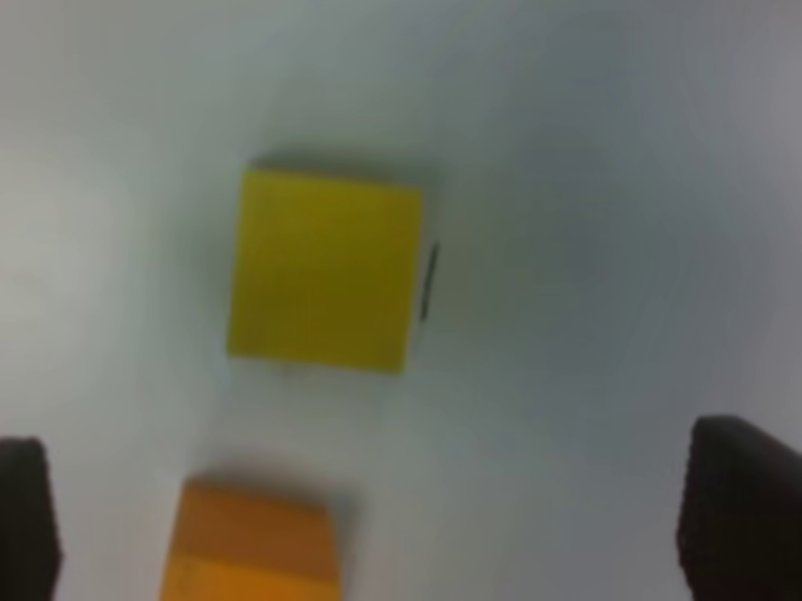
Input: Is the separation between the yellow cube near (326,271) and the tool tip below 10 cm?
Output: yes
